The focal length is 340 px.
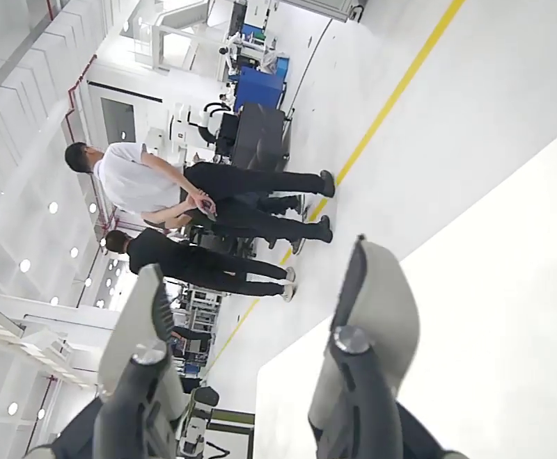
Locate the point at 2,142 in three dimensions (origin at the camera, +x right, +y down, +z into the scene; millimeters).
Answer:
(-3873, -1250, 4484)

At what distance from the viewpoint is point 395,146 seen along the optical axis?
167.5 centimetres

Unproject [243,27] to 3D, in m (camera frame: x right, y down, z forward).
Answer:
(-0.554, -3.196, 5.464)

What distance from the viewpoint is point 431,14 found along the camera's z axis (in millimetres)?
1647

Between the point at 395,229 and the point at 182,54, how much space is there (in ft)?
20.275

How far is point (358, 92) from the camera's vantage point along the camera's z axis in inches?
86.68

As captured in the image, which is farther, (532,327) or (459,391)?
(459,391)

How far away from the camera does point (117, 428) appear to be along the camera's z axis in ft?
0.206

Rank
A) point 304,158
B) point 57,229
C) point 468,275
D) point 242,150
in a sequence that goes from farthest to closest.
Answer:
point 57,229 > point 242,150 > point 304,158 > point 468,275

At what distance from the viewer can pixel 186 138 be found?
3.504 meters

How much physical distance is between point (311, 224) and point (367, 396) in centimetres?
209.9

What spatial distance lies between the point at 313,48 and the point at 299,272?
2417mm

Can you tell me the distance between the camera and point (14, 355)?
5.137 meters

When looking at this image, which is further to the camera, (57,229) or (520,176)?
(57,229)

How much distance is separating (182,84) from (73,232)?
12.004 ft

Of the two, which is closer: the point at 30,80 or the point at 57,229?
the point at 30,80

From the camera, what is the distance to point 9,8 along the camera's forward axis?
4.676 m

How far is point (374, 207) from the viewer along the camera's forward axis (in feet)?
5.555

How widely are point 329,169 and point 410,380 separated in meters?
2.090

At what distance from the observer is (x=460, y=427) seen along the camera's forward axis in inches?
11.21

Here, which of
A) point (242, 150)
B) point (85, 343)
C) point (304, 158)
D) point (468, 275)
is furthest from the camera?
point (85, 343)

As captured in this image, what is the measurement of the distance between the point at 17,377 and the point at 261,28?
23.340 feet

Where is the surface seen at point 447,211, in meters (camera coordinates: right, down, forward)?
(0.617, -0.067, 1.224)
